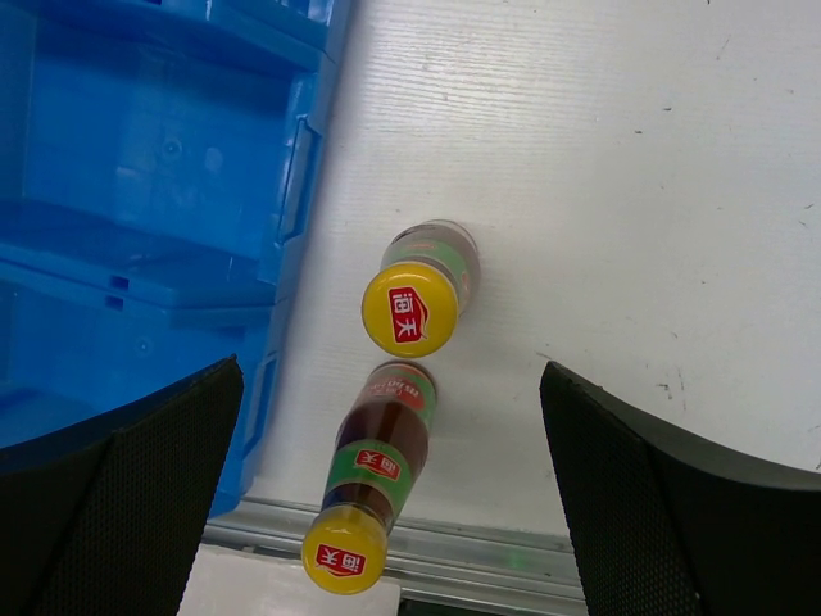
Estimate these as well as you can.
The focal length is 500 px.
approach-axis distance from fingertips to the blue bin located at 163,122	248 mm.
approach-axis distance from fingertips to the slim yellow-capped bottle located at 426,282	34 mm.
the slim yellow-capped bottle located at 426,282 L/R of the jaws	Right.
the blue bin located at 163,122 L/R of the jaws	Left.
